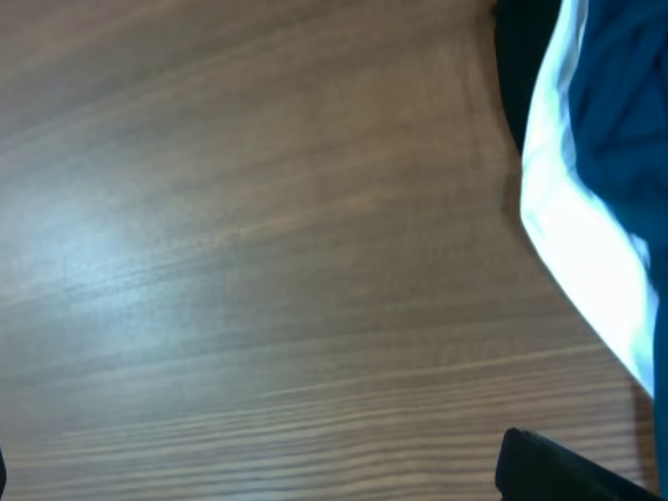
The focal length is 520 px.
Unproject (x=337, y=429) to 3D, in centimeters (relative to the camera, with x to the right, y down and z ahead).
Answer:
(0.2, 13.2, 38.2)

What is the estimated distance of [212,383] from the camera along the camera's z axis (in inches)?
15.77

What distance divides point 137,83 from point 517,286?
0.334 m

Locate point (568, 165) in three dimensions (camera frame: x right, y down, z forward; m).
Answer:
(0.148, -0.055, 0.356)

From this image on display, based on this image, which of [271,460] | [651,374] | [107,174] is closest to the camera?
[651,374]

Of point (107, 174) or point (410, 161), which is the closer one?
point (410, 161)

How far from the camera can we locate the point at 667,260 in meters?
0.343

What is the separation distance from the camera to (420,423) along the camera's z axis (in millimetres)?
372

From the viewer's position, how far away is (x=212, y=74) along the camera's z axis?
0.408 metres

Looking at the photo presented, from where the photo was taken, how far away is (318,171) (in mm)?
390

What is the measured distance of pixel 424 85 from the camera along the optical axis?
0.379 metres

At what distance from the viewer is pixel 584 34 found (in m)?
0.341

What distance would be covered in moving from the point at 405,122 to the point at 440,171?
43 millimetres

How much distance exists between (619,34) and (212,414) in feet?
1.217

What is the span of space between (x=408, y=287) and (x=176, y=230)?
18.8cm

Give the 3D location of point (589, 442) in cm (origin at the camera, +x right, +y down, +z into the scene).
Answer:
(16.2, 12.4, 35.3)

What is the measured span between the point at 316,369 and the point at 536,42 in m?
0.264

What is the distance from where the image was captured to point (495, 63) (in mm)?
371

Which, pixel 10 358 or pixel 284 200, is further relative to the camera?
pixel 10 358

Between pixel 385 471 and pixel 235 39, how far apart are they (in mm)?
347

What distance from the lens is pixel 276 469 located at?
389 mm

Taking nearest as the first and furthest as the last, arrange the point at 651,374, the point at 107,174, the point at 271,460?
1. the point at 651,374
2. the point at 271,460
3. the point at 107,174
